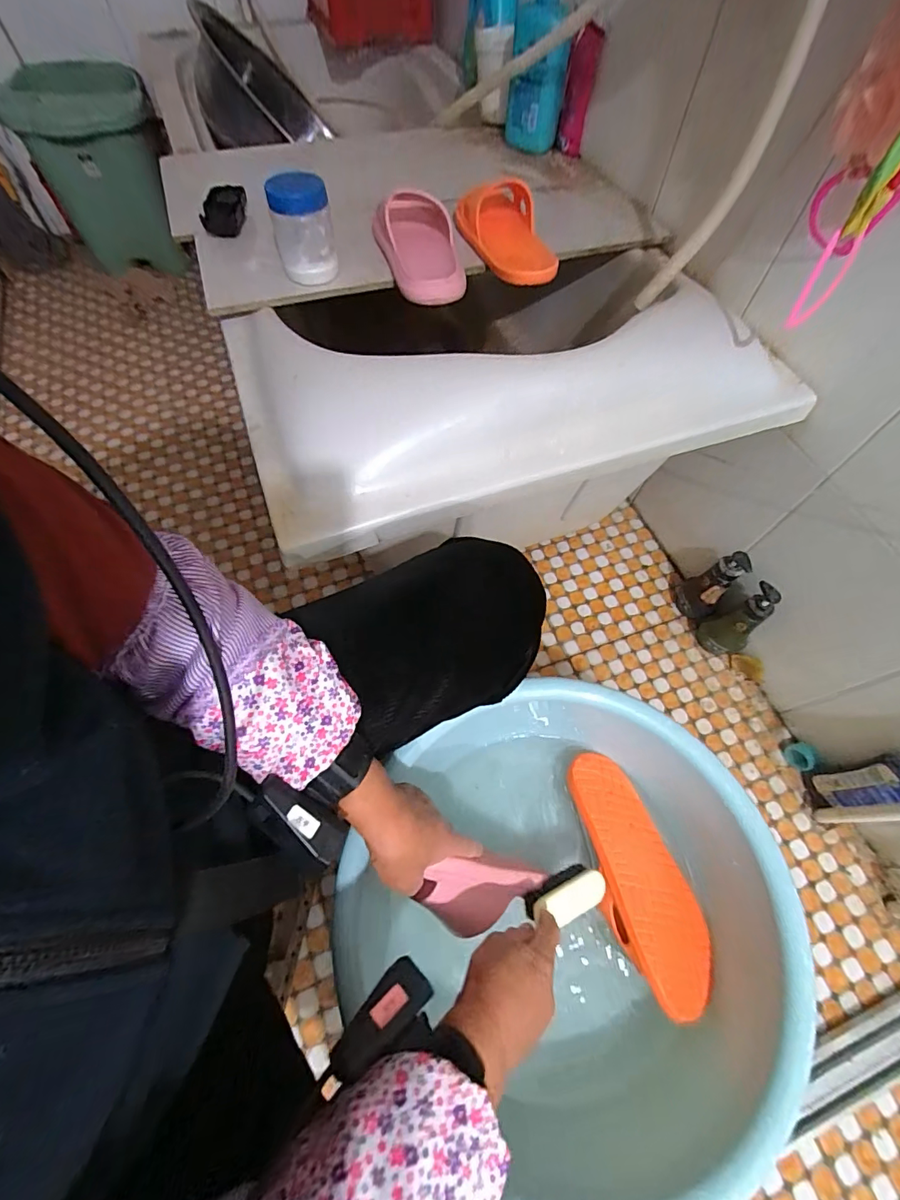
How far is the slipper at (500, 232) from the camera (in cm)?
69.3
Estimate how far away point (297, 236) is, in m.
0.59
